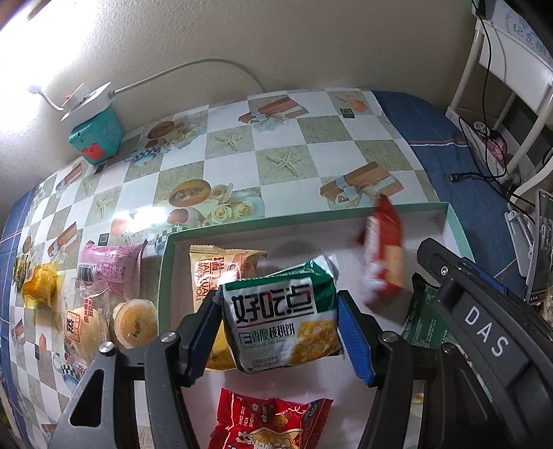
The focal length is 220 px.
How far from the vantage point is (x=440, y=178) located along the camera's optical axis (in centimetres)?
23.7

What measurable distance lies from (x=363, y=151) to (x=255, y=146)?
138mm

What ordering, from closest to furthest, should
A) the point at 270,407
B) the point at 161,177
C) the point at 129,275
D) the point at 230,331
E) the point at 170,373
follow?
the point at 170,373, the point at 230,331, the point at 270,407, the point at 129,275, the point at 161,177

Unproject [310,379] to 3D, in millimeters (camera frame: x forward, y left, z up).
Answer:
(142, -27, -121)

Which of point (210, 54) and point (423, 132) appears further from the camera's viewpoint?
point (423, 132)

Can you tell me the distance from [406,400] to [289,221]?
0.527 feet

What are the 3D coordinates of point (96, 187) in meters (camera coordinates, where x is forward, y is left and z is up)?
(0.266, 0.292, 0.065)

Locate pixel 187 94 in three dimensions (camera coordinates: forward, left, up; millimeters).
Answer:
(310, 151, 225)

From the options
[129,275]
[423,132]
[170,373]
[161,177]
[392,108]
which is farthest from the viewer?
[392,108]

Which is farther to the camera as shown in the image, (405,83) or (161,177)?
(405,83)

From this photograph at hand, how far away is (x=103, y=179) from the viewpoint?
0.272 meters

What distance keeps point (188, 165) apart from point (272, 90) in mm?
208

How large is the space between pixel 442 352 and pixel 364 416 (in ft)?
0.429

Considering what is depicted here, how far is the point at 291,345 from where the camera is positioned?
0.096 m

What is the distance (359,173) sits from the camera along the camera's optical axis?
23.9 cm

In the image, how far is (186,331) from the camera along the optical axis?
7.3 centimetres

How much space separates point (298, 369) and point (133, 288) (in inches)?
6.48

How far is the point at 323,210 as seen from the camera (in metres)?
0.219

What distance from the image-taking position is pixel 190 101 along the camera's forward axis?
32.2 centimetres

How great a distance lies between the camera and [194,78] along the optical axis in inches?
11.38

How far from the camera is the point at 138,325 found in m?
0.148

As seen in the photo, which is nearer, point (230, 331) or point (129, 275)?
point (230, 331)

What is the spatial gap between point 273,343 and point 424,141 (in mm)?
351
